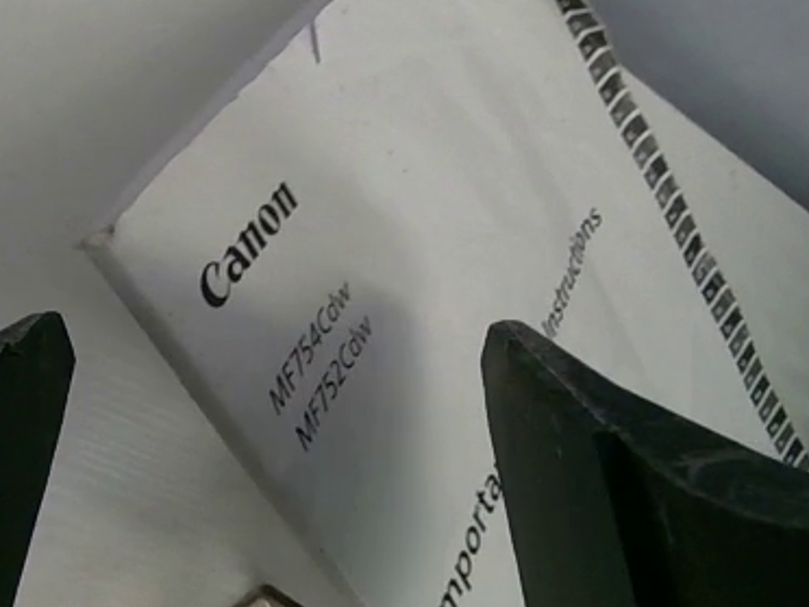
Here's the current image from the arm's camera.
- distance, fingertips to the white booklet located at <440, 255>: 50 mm
